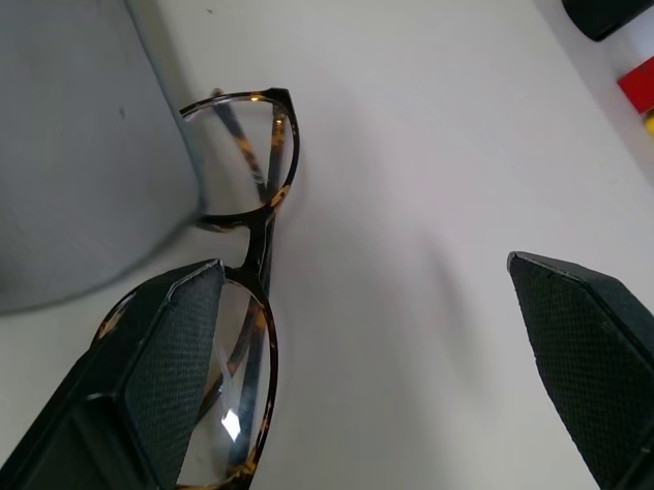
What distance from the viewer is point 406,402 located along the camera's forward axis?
14.0 cm

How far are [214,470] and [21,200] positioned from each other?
8.9cm

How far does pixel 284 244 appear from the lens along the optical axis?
5.57 inches

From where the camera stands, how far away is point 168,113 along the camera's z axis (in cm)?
13.7

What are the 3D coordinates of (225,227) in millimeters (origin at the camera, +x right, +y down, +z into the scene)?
(-33, -6, 132)

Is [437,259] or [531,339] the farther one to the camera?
[437,259]

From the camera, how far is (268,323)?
0.127 metres

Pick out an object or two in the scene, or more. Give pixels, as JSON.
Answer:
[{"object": "wire-rimmed glasses", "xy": [249, 202]}]

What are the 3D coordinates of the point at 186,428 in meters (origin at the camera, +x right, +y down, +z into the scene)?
(-0.026, 0.034, 0.075)

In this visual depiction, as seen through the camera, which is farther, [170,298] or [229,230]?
[229,230]

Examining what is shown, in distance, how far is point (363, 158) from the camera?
0.580ft

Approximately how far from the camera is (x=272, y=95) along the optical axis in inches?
6.43

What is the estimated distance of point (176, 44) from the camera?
0.494ft

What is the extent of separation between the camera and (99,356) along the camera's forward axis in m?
0.060

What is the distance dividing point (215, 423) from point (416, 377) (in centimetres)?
7.3

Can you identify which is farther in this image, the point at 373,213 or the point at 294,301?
the point at 373,213

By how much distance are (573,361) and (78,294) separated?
0.380ft
